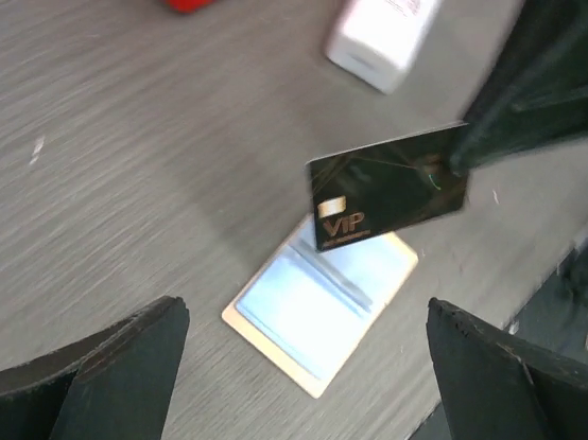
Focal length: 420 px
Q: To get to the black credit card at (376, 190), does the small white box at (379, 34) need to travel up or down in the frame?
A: Down
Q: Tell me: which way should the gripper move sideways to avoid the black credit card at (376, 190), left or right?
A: Left
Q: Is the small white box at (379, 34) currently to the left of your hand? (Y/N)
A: N
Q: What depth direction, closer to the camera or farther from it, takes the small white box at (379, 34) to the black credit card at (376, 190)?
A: Closer
